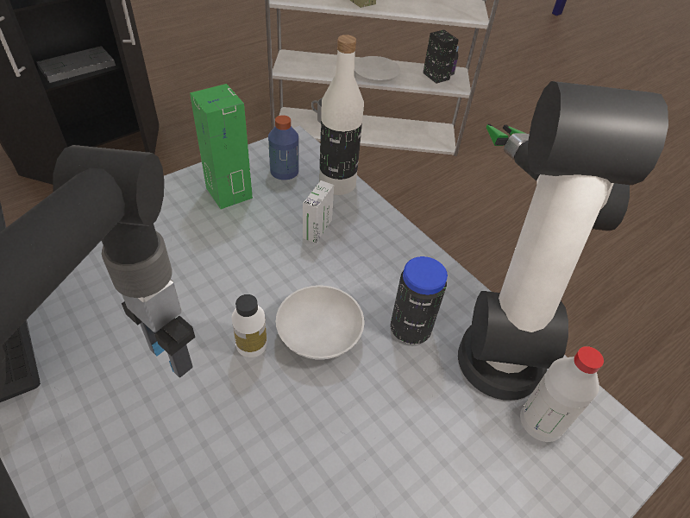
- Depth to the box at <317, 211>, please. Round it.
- 91 centimeters
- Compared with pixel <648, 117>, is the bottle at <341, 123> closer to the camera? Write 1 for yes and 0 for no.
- 0
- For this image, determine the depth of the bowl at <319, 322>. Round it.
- 84 centimeters
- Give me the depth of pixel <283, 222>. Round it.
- 100 centimeters
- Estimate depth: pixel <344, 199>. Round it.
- 105 centimeters
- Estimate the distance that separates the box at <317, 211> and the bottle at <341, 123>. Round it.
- 17 centimeters
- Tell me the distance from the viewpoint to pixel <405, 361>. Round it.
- 81 centimeters
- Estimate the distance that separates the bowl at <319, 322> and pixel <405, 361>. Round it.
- 15 centimeters
